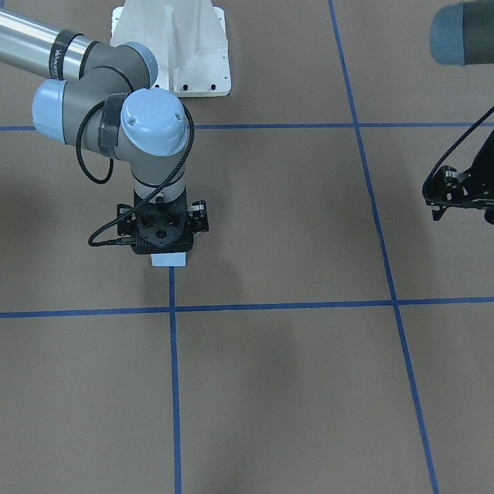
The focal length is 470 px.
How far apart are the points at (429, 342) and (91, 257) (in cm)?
62.4
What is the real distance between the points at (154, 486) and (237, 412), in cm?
16.8
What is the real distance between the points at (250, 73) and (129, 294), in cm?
58.0
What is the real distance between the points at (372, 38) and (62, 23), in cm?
73.5
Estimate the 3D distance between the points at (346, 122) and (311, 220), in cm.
25.9
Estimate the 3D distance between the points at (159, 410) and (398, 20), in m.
1.069
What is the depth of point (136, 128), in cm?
54.0
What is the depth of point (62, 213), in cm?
90.1
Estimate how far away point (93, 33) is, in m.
1.094
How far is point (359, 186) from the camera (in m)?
0.964
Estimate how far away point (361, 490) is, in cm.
72.9
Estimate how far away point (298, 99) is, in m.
1.044
